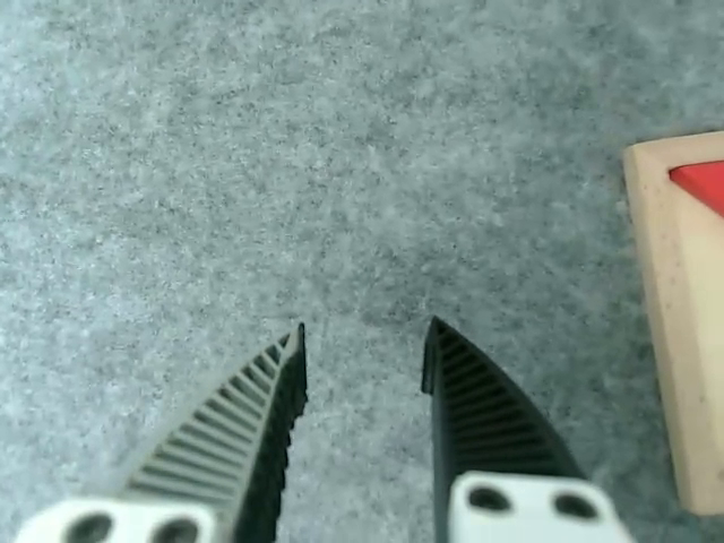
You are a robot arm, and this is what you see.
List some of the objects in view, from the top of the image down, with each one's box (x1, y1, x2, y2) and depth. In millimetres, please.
- wooden tray: [624, 132, 724, 515]; 170 mm
- red triangle block: [670, 162, 724, 217]; 167 mm

